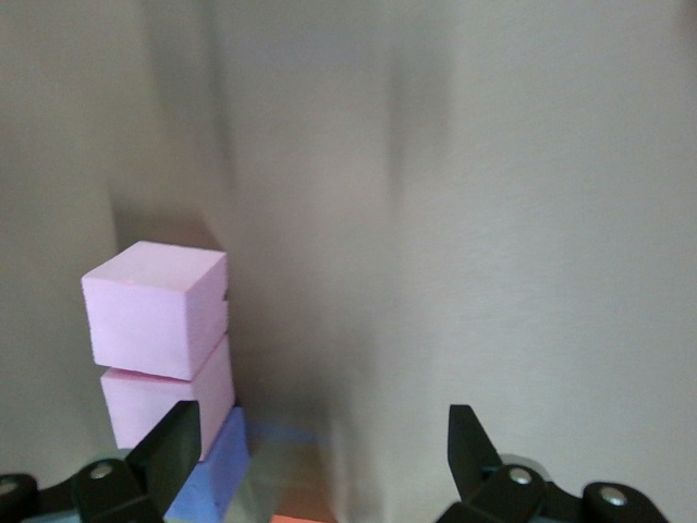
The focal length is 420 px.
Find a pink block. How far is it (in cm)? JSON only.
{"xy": [156, 304], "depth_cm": 23.1}
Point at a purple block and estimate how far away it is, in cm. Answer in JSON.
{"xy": [202, 501], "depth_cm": 29.0}
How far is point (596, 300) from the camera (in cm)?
25.2
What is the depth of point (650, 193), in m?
0.225
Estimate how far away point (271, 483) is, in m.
0.359
